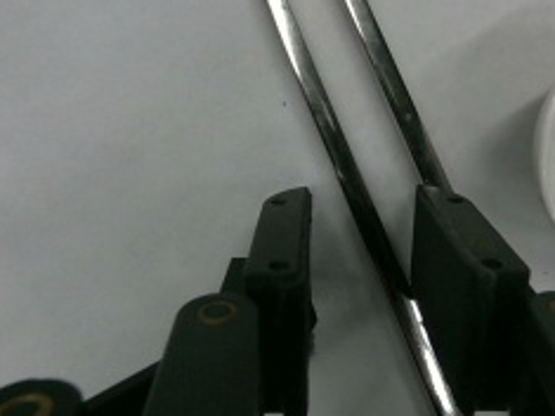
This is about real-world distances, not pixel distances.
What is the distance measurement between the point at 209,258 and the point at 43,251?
0.035 metres

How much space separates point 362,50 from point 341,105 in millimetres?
12

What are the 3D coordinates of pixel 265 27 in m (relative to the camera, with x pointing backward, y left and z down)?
(-0.104, 0.002, -0.037)

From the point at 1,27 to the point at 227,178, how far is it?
54 mm

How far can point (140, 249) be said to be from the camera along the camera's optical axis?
0.112 m

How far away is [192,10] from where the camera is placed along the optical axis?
4.12 inches

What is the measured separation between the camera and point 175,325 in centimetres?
6.7

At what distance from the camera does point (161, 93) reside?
10.7cm

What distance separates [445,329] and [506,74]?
58mm

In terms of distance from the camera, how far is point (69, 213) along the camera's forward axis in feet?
0.365

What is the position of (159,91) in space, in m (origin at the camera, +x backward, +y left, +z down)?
(-0.107, 0.024, -0.024)

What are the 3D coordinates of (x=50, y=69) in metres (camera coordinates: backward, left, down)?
(-0.107, 0.046, -0.028)

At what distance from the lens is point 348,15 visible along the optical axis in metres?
0.104

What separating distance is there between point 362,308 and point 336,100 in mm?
45

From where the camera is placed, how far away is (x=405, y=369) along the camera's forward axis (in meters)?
0.114

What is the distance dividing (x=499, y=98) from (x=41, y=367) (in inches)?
4.50

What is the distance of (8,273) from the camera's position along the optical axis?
0.372ft

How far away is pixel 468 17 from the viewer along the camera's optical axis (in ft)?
0.336
